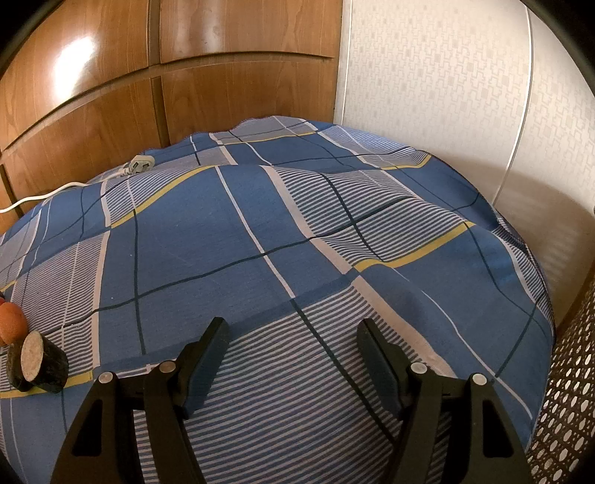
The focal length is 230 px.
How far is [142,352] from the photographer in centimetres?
10.3

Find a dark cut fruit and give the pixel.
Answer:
(39, 362)

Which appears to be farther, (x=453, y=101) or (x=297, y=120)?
(x=297, y=120)

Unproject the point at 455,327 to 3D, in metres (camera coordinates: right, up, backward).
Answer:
(0.107, -0.044, -0.118)

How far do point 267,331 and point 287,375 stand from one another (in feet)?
0.091

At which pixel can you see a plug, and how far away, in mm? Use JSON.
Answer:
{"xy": [140, 164], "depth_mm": 244}

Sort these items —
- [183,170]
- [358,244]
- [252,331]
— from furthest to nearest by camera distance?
[183,170]
[358,244]
[252,331]

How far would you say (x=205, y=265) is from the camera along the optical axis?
0.153m

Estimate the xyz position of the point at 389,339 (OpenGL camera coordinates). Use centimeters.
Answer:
(4.8, -3.9, -10.1)

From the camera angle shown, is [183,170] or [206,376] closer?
[206,376]

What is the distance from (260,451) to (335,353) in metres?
0.064

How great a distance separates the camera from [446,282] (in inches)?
5.72

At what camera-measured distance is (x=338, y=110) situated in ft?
1.541

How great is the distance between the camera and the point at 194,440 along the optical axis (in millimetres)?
75

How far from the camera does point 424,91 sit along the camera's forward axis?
26.9 centimetres

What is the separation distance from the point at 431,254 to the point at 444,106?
11.90 inches

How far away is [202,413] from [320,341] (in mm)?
73

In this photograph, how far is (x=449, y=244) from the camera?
16.2cm

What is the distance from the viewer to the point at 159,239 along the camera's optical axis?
17.1cm
